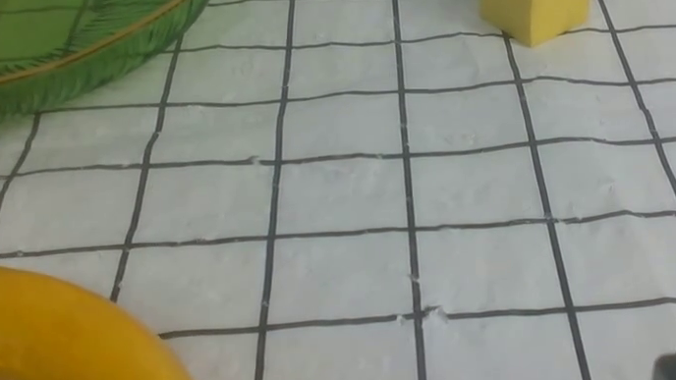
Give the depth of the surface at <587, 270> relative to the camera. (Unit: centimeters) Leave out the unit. 29.1
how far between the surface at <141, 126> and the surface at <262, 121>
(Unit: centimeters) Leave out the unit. 4.9
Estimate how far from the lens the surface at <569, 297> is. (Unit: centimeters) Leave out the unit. 28.3
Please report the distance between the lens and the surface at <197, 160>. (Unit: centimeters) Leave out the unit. 35.2
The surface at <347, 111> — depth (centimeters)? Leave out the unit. 36.7
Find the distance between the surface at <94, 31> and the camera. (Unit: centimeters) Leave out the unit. 42.6
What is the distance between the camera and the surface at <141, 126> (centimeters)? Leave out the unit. 37.2
